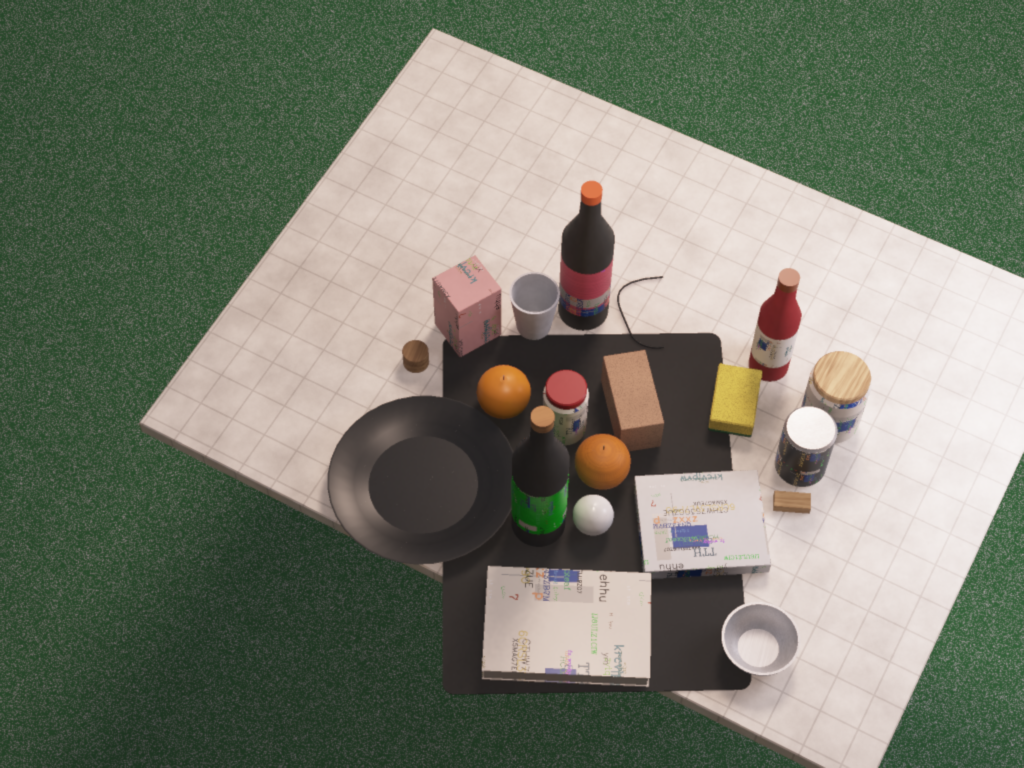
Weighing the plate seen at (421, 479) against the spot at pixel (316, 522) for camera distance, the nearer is the plate seen at (421, 479).
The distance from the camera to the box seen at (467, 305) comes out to 265 centimetres.
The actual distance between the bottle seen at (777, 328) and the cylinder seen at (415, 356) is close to 53 centimetres.
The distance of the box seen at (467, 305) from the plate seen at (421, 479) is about 26 centimetres.
